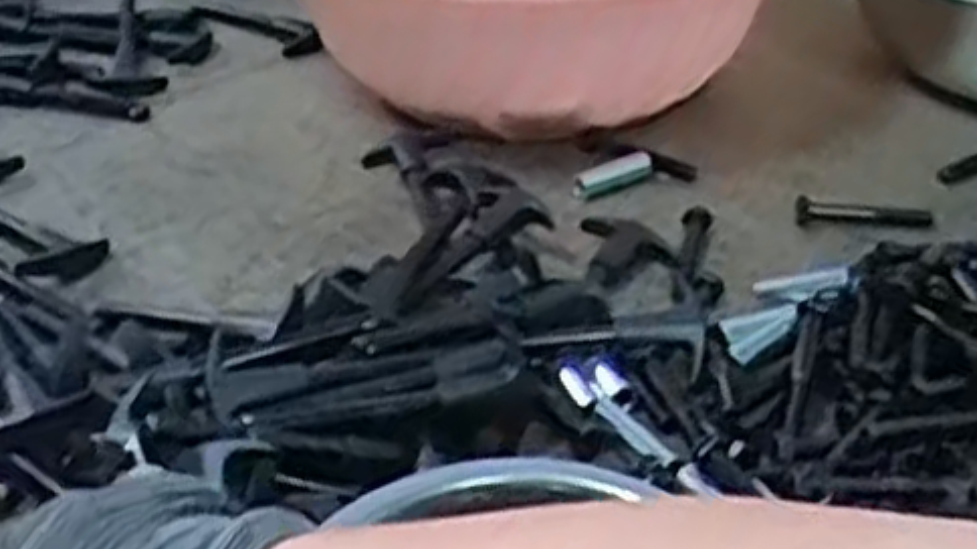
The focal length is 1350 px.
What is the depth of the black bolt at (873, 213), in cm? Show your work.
Edges: (794, 209), (932, 213)
Real size ≈ 7.9 cm
Size in pixels = √((932 − 794)² + (213 − 209)²) = 138 px
Depth = focal length × real size / size in pixels = 1350 × 7.9 / 138 = 77.3 cm
